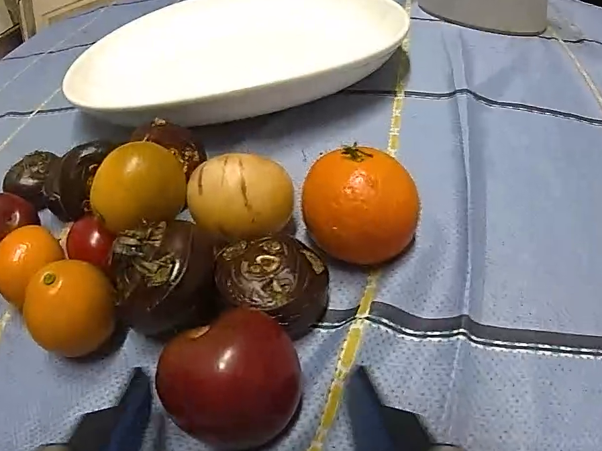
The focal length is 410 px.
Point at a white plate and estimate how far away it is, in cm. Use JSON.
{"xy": [247, 51], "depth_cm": 29.5}
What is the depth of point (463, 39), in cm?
27.5
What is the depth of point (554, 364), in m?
0.112
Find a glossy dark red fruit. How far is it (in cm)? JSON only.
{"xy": [228, 378], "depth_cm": 10.0}
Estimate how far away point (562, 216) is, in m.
0.148
